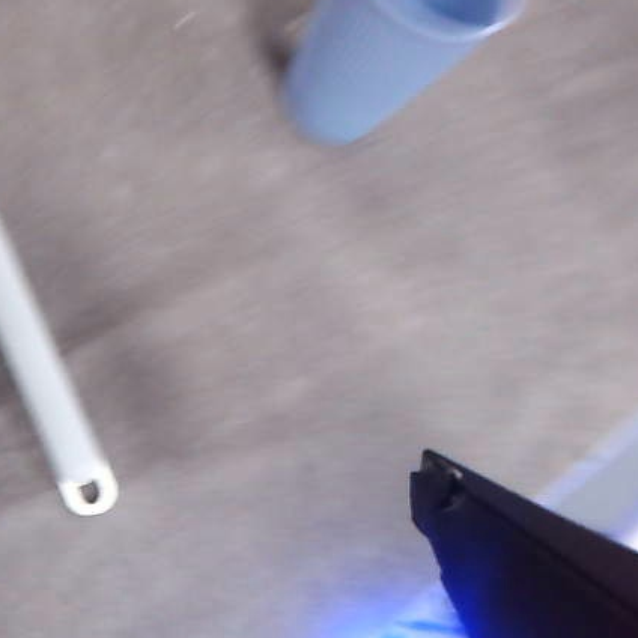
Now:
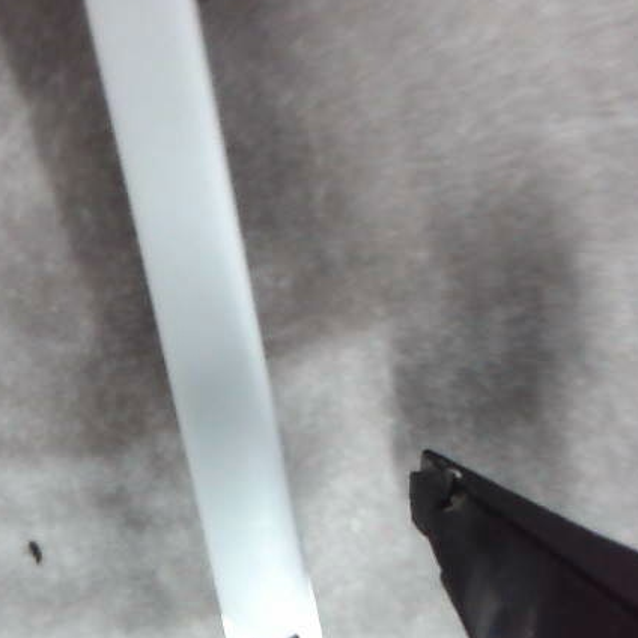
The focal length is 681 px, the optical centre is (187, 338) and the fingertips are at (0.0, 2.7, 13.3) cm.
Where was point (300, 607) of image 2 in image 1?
[94, 461]
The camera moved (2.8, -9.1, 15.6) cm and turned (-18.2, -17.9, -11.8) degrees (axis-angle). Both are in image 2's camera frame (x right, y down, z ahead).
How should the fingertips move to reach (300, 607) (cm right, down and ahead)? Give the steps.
In image 1: (94, 461)
Lens distortion: small
Without the rotation = (94, 461) rotated by (18.2, 17.9, 11.8) degrees = (308, 243)
Disparity in y = 243 - 607 = -364 px
Pixels from centre = 243 - 338 = -95 px
Depth = (focal length * move down - pixels from centre * move ahead) / disparity = (681 * (-9.1) - (-95) * 15.6) / (-364) = (-6197.1 - (-1482)) / (-364) = -4715.1 / (-364) = 13.0 cm
Right of the camera = (x - centre x) * depth / focal length = (300 - 187) * 13.0 / 681 = 2.2 cm
Down from the camera = (y - centre y) * depth / focal length = (607 - 338) * 13.0 / 681 = 5.1 cm
From the fingertips = (right, down, depth) - fingertips = (2.2, 5.1, 13.0) - (0.0, 2.7, 13.3) = (2.2, 2.4, -0.3) cm
Is that point where the fingertips would close? no
